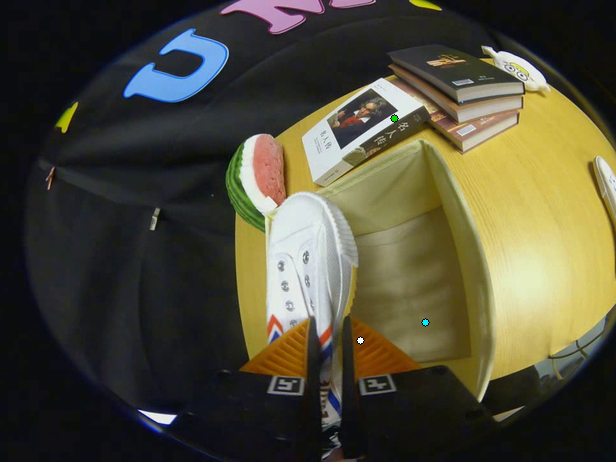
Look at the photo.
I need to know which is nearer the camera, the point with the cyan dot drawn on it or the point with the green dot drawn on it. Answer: The point with the cyan dot drawn on it.
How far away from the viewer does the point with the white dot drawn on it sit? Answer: 9.9 cm.
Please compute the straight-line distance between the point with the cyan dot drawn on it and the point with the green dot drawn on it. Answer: 38.0 cm.
